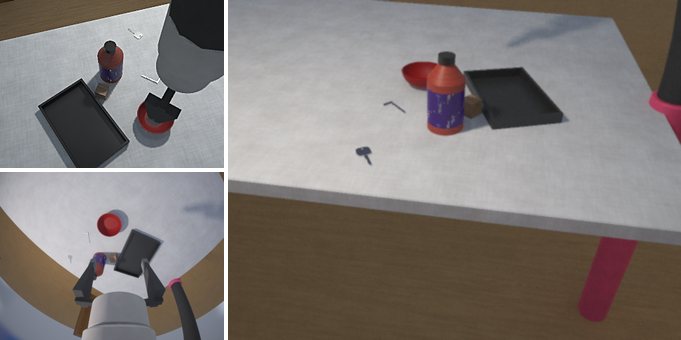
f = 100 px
the surface at column 182, row 285–the tray seen at column 136, row 253 distance: 166.2 cm
which nearer the hex key seen at column 88, row 235 or the surface at column 92, row 313: The surface at column 92, row 313
the bowl seen at column 109, row 224 depth from viewpoint: 41.4 cm
distance the bottle seen at column 100, row 264 to the cube seen at column 113, row 257: 7.2 cm
distance between the hex key seen at column 88, row 235 and the bowl seen at column 109, row 224: 10.9 cm
depth to the tray seen at column 136, row 253: 47.4 cm
camera range to the bottle seen at column 100, row 264: 42.5 cm
